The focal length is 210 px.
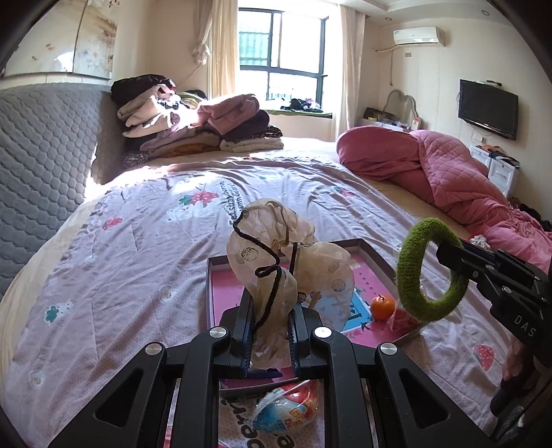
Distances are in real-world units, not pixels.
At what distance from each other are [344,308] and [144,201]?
0.633 m

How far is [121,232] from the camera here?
16.75 inches

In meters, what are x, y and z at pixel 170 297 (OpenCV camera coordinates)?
(-0.159, 0.095, 0.297)

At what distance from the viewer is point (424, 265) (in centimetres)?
37.8

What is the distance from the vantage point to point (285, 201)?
586 mm

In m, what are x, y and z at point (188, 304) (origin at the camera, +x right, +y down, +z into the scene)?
(-0.128, 0.103, 0.294)

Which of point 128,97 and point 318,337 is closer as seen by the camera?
point 318,337

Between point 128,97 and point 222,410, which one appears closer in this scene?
point 222,410

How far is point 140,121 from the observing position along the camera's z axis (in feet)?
2.965

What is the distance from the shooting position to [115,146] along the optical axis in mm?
864

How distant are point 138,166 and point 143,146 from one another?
0.532ft

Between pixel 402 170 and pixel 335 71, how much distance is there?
2695 mm

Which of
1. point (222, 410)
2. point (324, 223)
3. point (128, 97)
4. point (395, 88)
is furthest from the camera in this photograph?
point (395, 88)

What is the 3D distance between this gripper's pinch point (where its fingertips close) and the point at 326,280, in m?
0.035

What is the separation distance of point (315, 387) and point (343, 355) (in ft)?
0.479

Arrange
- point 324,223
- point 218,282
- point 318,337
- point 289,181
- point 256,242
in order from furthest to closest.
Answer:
point 289,181 → point 324,223 → point 218,282 → point 256,242 → point 318,337

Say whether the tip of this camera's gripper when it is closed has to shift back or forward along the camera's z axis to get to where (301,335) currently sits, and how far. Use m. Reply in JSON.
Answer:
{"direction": "back", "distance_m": 0.051}

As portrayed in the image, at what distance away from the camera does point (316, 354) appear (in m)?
0.072

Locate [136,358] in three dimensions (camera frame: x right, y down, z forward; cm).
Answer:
(-5.0, 4.5, 5.7)

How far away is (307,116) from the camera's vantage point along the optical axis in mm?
2605

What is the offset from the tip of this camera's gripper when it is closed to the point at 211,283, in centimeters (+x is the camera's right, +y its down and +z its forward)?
(-9.9, 4.0, 20.0)

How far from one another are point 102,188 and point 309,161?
0.956 m

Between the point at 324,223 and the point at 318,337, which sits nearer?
the point at 318,337

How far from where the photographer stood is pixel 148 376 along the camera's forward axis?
0.050 metres

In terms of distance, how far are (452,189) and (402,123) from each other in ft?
9.234

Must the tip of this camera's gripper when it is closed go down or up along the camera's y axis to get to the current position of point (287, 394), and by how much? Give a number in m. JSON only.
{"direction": "down", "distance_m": 0.108}

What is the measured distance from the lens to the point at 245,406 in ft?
0.577
